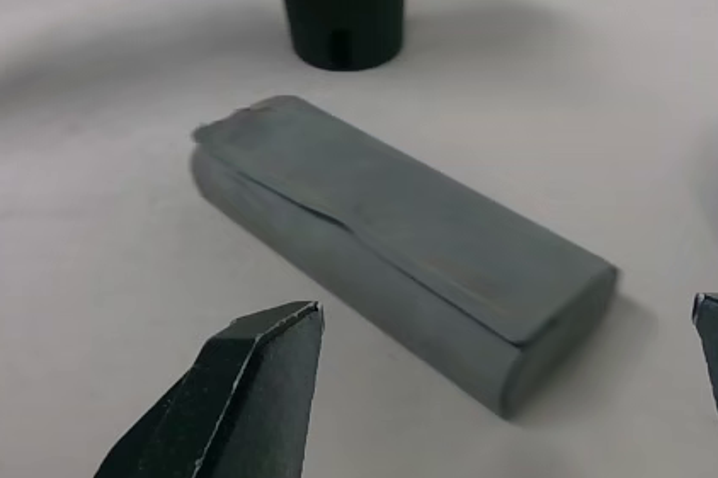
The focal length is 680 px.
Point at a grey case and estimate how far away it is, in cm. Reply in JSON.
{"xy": [477, 286], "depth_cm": 18.4}
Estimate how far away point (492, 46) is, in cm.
34.8
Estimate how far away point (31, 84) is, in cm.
32.5
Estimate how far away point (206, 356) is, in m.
0.075
